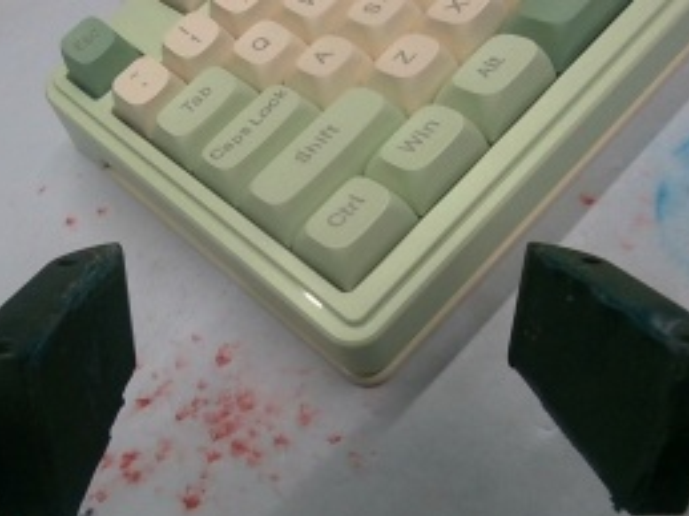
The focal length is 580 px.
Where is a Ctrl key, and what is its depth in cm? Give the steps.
Position in the image: (365, 219)
Endpoints: (317, 267), (391, 194)
Apparent span = √((391 - 317)² + (267 - 194)²) = 104 px
Physical span ≈ 2.2 cm
Depth = focal length · physical span / apparent span = 580 · 2.2 / 104 = 12.3 cm
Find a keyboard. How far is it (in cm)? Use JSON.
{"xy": [352, 139], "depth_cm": 12.8}
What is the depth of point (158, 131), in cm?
15.0
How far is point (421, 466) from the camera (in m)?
0.12
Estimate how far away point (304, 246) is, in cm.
12.5
